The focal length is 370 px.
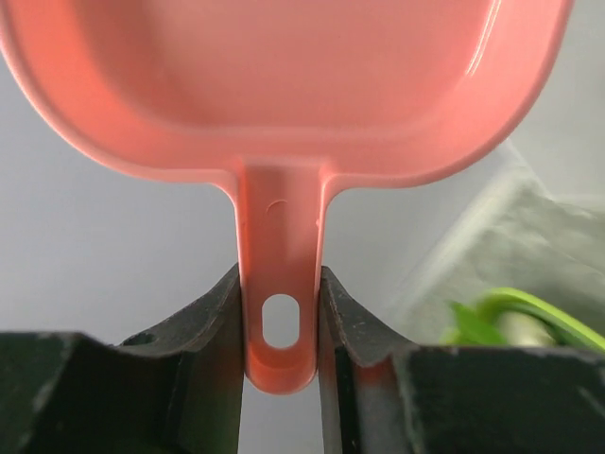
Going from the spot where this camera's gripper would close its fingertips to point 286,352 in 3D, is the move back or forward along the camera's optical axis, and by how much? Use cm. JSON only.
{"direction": "back", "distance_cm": 1.8}

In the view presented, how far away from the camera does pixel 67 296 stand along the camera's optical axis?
1.733ft

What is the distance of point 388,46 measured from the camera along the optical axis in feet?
0.381

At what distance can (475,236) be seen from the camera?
587 millimetres

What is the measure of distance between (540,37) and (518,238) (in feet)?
1.649

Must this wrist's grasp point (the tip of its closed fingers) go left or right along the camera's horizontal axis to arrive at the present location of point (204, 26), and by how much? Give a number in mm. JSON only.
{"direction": "left", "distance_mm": 24}

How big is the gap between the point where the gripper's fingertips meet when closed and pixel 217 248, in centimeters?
39.1

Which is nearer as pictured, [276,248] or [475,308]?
[276,248]

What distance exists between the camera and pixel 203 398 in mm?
68

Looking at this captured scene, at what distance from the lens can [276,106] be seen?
12.4 cm

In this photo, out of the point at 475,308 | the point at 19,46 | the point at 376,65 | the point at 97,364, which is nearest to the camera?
the point at 97,364

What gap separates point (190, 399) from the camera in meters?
0.060

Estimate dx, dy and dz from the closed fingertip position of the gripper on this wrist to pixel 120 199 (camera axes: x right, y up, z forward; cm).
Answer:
(-22.0, 5.5, 31.0)

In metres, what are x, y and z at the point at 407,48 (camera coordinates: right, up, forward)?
(0.034, 0.057, 0.116)

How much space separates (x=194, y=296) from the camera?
57.6 centimetres

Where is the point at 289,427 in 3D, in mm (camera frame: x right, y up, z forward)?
(-21, -357, 665)

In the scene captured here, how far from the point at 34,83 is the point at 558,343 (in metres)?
0.511

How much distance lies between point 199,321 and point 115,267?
1.595ft

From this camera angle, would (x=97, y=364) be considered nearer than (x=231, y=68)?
Yes

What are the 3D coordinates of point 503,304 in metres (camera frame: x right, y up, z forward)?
(0.251, -0.093, 0.455)

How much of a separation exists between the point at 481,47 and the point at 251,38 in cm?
7.2

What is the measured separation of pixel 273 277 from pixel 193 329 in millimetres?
39

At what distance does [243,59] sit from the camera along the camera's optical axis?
4.68 inches

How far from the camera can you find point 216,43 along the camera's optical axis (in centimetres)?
11.7

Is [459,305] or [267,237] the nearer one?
[267,237]

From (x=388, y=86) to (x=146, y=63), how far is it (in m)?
0.080

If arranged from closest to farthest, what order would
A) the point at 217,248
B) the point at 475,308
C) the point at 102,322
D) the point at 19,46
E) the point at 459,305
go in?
the point at 19,46
the point at 459,305
the point at 475,308
the point at 217,248
the point at 102,322
